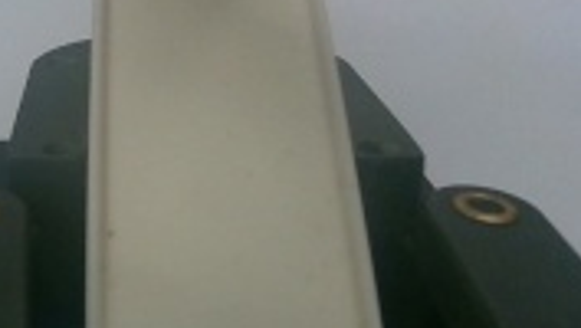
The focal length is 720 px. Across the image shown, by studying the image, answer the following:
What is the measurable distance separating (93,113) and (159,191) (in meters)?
0.012

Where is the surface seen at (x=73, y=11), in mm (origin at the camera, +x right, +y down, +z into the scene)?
(-92, -65, 291)

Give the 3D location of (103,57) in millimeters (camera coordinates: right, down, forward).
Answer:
(-22, -12, 81)

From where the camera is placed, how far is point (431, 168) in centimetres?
24.1

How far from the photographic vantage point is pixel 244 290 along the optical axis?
0.071 m

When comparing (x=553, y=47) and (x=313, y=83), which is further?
(x=553, y=47)

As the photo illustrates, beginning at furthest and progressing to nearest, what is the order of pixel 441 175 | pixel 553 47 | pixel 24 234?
pixel 553 47 > pixel 441 175 > pixel 24 234

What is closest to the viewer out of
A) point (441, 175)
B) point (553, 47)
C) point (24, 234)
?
point (24, 234)

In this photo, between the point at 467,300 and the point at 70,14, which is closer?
the point at 467,300

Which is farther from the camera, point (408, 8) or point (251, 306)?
point (408, 8)

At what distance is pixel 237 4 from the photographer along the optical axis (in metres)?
0.087

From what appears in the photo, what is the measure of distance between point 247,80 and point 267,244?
0.065ft

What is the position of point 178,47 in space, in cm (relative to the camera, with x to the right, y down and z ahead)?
(-1.3, -1.4, 8.3)

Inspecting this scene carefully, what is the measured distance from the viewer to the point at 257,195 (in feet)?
0.249

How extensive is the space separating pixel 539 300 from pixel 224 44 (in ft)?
0.136

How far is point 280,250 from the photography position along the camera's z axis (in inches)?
2.89

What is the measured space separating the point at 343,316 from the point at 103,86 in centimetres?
3.5

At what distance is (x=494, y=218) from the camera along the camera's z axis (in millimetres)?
80

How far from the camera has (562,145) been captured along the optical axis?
250 millimetres

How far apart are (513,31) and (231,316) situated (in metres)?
0.245

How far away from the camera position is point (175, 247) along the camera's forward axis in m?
0.071

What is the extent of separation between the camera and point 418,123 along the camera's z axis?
25.4 centimetres

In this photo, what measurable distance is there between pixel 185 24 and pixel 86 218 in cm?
2.6
